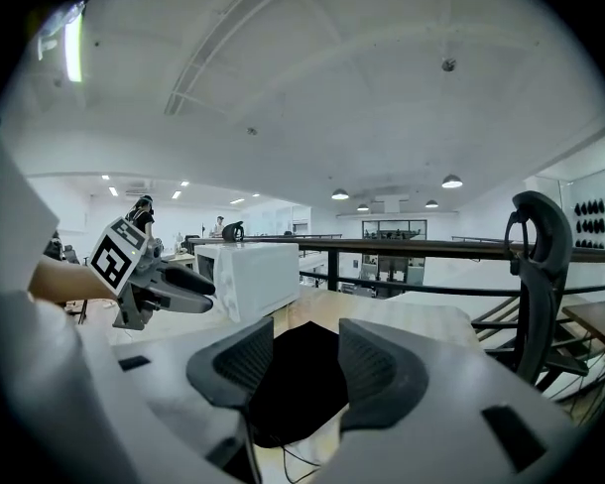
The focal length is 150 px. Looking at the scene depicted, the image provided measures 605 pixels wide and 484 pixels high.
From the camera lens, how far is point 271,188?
416.6 centimetres

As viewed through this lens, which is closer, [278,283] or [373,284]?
[278,283]

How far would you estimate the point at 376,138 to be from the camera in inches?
110.43

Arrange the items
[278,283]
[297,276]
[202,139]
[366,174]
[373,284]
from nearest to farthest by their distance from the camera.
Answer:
[278,283] < [297,276] < [373,284] < [202,139] < [366,174]

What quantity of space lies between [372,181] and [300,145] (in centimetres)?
304.5

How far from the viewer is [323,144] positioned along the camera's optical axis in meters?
3.129

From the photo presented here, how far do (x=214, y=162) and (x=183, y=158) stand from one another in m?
0.620

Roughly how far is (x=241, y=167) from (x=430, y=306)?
3.810 m

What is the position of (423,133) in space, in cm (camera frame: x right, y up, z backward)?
(259.3, 237.5, -225.7)

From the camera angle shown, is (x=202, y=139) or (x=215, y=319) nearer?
(x=215, y=319)

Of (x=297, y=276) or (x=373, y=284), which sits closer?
(x=297, y=276)

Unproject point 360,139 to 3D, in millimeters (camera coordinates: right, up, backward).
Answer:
(1314, 2377, -2926)

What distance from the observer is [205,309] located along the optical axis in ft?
0.627

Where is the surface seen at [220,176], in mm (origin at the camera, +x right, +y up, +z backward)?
(-1856, 1491, -3022)

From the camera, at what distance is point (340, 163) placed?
12.692 feet

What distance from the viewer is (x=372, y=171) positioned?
415.8cm

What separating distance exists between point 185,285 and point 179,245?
2830mm

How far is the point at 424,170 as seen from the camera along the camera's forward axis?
3.443 metres

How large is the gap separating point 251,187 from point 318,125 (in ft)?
7.384

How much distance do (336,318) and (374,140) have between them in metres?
3.888

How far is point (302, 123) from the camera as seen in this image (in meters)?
2.504

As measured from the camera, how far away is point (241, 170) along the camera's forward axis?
3.171 m

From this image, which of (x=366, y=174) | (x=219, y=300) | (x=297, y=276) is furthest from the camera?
(x=366, y=174)
